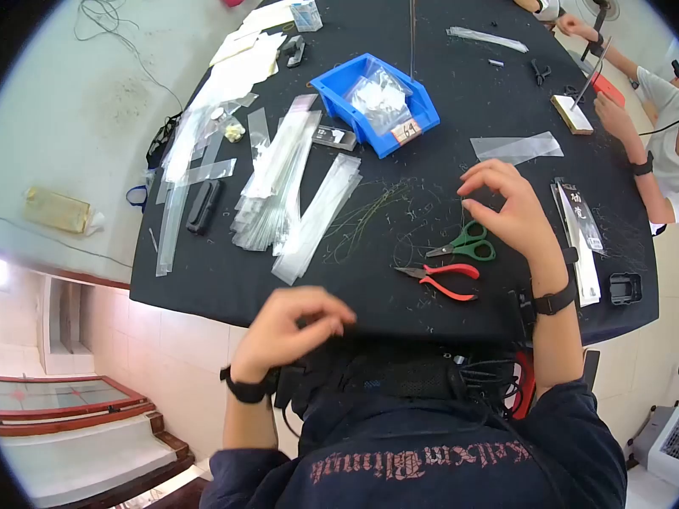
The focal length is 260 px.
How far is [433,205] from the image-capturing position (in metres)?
0.358

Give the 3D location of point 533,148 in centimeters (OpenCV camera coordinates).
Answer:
(33.9, -19.8, 34.0)

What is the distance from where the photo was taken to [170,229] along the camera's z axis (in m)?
0.451

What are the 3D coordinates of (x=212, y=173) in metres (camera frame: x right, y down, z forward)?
(-0.252, -0.163, 0.459)

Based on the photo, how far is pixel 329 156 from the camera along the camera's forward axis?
41.3cm

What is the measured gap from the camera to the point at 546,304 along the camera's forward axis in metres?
0.234

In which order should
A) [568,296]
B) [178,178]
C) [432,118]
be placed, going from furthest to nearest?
[178,178] > [432,118] > [568,296]

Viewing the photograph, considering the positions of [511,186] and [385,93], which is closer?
[511,186]

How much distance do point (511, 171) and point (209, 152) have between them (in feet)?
1.784

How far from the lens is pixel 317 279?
0.369 m

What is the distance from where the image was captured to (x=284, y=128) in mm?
439

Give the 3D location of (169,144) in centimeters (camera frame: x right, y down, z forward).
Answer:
(-43.4, -28.7, 52.0)

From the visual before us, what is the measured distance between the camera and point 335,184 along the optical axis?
397mm

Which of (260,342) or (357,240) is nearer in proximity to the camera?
(260,342)

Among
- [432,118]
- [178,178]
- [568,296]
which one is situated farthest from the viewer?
[178,178]

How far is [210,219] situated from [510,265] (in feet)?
1.624

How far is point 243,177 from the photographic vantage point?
0.443 m

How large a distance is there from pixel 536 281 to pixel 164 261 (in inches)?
24.14

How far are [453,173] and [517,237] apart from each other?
16.4 centimetres

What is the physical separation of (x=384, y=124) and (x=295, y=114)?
183mm

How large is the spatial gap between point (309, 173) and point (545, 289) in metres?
0.382

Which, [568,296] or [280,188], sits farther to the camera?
[280,188]

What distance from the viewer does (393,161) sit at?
388 mm
